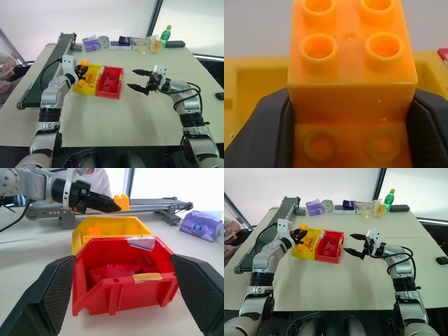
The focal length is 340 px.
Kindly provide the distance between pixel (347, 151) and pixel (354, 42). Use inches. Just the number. 1
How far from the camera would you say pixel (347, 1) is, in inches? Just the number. 4
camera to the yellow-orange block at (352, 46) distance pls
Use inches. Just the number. 4
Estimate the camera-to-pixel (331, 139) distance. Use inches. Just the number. 4
